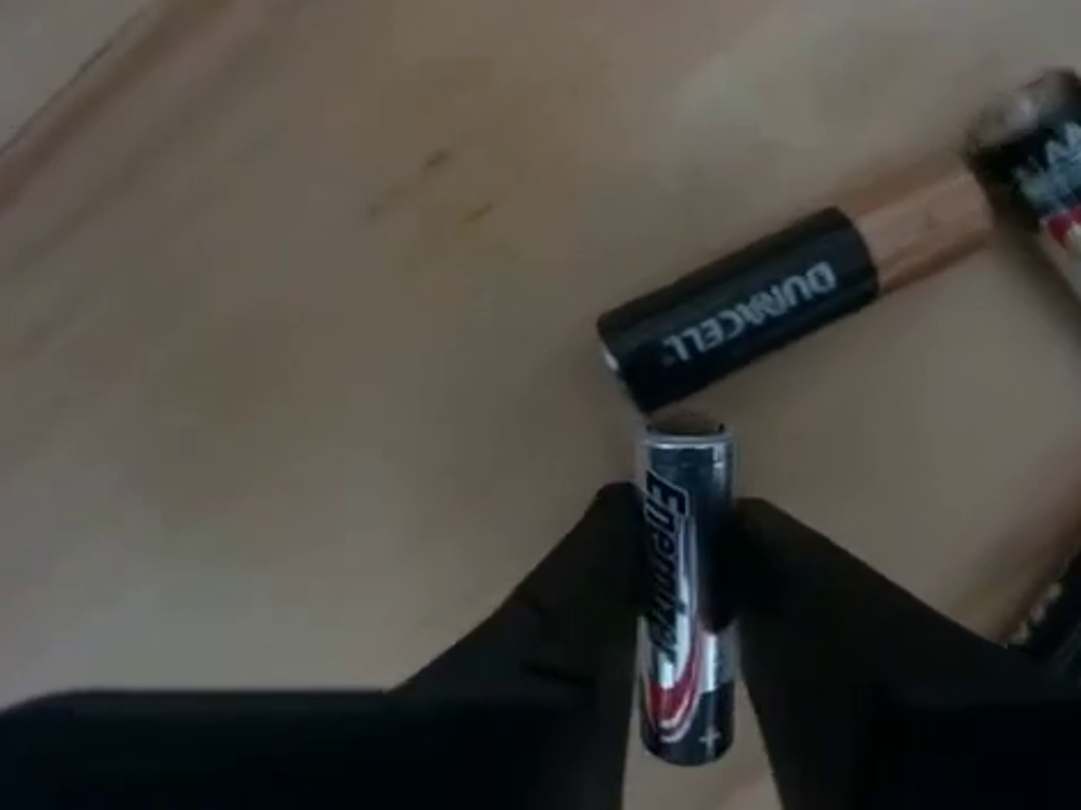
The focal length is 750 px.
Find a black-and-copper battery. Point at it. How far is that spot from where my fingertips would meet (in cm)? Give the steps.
Where the fingertips would meet: pixel (676, 533), depth ≈ 11.0 cm
Black-and-copper battery: pixel (686, 334), depth ≈ 8.4 cm
Ahead = object depth − fingertip depth = 8.4 − 11.0 = -2.6 cm
Right of the fingertips ≈ -0.1 cm
Down from the fingertips ≈ -2.7 cm
Straight-line distance = √(ahead² + right² + down²) = √((-2.6)² + (-0.1)² + (-2.7)²) = 3.7 cm
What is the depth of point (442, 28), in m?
0.081
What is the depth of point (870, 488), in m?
0.106
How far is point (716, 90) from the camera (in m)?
0.086
